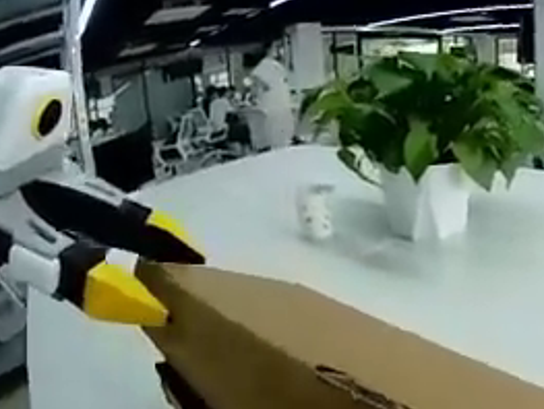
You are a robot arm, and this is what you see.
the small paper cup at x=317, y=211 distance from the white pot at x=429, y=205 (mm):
191
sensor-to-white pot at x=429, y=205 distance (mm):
630
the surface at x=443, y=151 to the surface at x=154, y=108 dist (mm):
6459
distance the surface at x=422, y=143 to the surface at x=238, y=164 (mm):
1191
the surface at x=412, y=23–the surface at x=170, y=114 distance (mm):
3772
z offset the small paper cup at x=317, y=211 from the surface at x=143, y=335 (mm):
190
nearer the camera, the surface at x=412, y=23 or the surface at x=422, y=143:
surface at x=422, y=143
